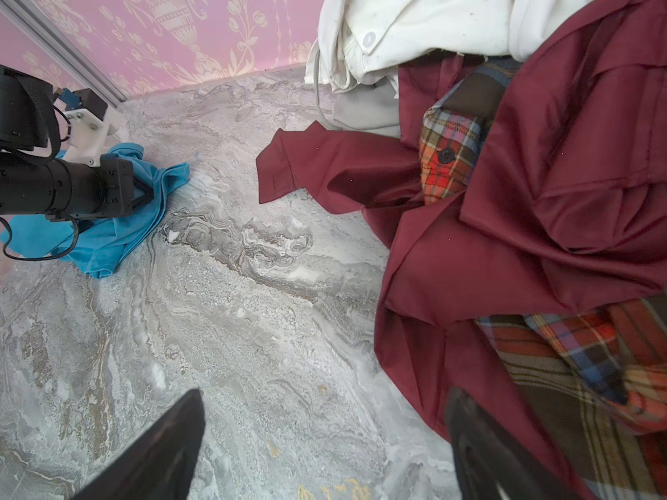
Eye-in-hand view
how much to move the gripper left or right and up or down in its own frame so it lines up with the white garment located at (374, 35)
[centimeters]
Right 4.6 cm, up 12.7 cm.
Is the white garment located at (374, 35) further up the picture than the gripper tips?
Yes.
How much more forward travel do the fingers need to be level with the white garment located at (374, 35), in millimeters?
215 mm.
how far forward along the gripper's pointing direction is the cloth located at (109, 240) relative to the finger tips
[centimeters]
28.8 cm.
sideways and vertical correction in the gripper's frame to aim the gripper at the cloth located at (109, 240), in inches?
Left 11.4 in, down 3.3 in.
